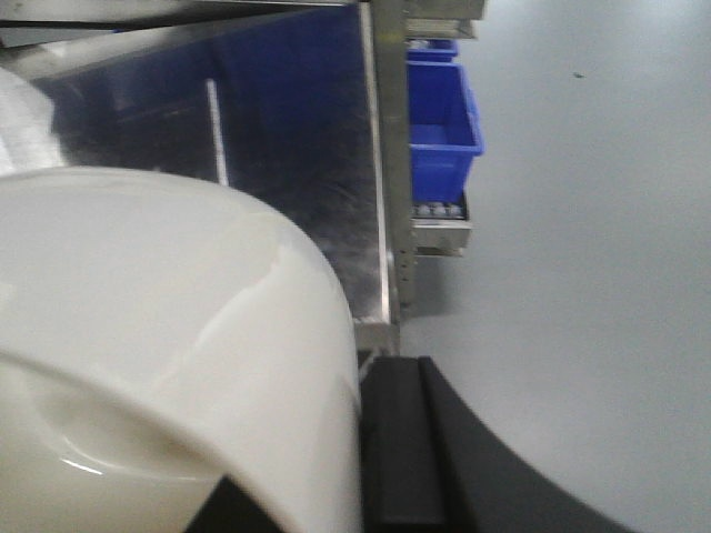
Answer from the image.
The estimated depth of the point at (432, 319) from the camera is 1268 mm.
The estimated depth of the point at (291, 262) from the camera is 110 mm.
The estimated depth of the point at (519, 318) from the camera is 1247 mm.
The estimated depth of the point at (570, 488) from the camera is 1050 mm.
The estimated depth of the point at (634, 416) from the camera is 1081 mm.
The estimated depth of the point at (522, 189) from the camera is 1501 mm.
